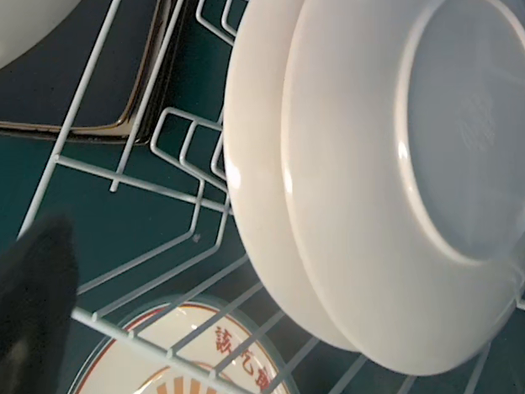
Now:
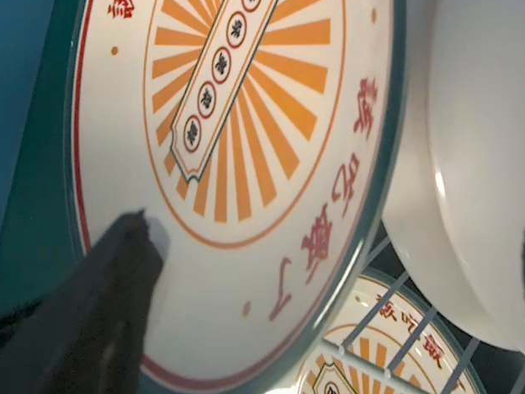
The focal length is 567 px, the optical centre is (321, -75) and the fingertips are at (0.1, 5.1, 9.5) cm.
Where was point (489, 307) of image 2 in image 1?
[326, 304]
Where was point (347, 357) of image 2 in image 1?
[174, 364]
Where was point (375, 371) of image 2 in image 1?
[203, 374]
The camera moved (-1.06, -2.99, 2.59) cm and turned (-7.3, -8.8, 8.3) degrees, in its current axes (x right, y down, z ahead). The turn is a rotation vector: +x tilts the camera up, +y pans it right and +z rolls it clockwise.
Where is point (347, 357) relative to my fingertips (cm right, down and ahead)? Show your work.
Same point in image 1: (174, 364)
Lens distortion: small
Without the rotation = (174, 364) rotated by (7.3, 8.8, -8.3) degrees = (325, 260)
Parallax in y = 260 − 357 = -97 px
Pixels from centre = 260 − (-75) = 335 px
Depth = (focal length × move down − pixels from centre × move ahead) ÷ parallax = (567 × (-2.99) − 335 × 2.59) ÷ (-97) = (-1695.33 − 867.65) ÷ (-97) = -2562.98 ÷ (-97) = 26.4 cm
Right of the camera ≈ 1.2 cm
Down from the camera ≈ 18.8 cm
From the fingertips = (right, down, depth) − fingertips = (1.2, 18.8, 26.4) − (0.1, 5.1, 9.5) = (1.1, 13.7, 16.9) cm
Would the fingertips close on that exact spot? no
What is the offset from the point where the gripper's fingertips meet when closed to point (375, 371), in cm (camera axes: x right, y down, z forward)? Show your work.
Same point in image 1: (203, 374)
Lens distortion: small
Without the rotation = (203, 374) rotated by (7.3, 8.8, -8.3) degrees = (352, 268)
Parallax in y = 268 − 371 = -103 px
Pixels from centre = 268 − (-75) = 343 px
Depth = (focal length × move down − pixels from centre × move ahead) ÷ parallax = (567 × (-2.99) − 343 × 2.59) ÷ (-103) = (-1695.33 − 888.37) ÷ (-103) = -2583.7 ÷ (-103) = 25.1 cm
Right of the camera ≈ 2.4 cm
Down from the camera ≈ 18.5 cm
From the fingertips = (right, down, depth) − fingertips = (2.4, 18.5, 25.1) − (0.1, 5.1, 9.5) = (2.3, 13.4, 15.6) cm
Would the fingertips close on that exact spot? no
